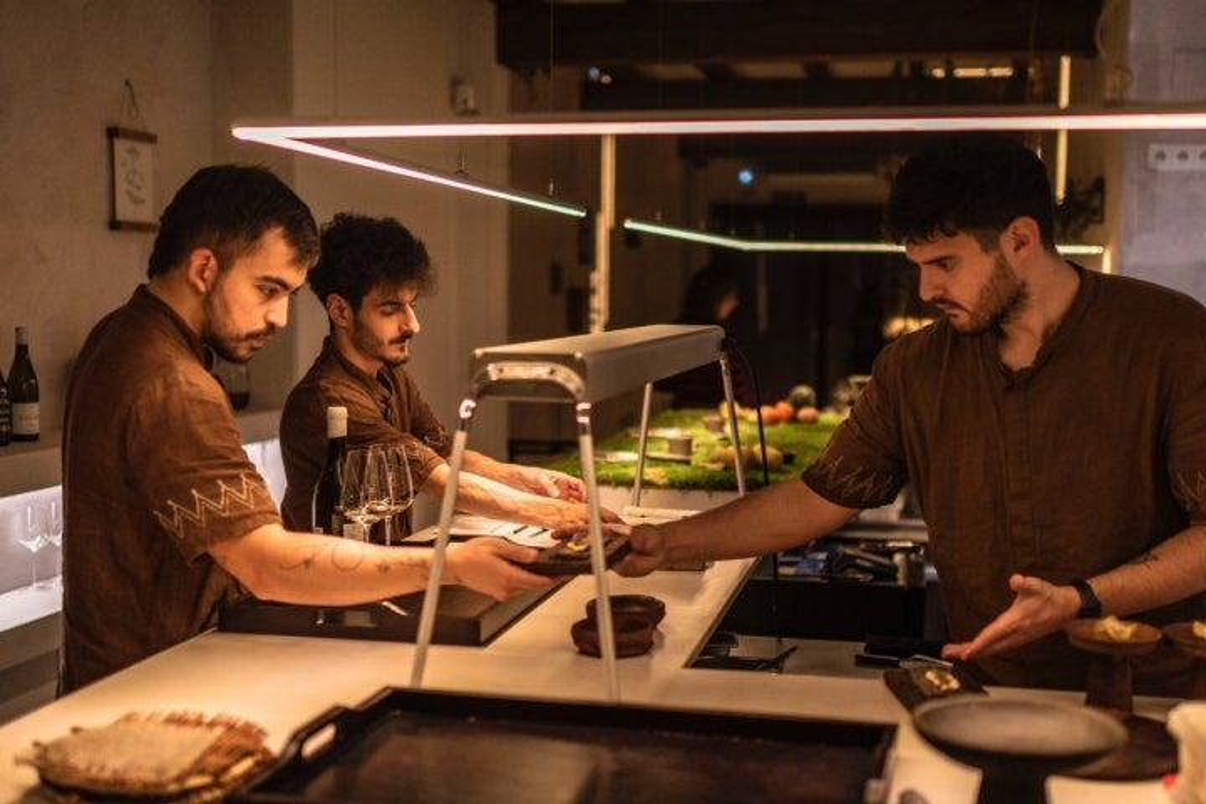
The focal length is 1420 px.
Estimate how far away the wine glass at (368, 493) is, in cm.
279.1
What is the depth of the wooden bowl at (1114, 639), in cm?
200.2
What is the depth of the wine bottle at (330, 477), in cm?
306.1
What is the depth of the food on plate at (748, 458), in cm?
580.9
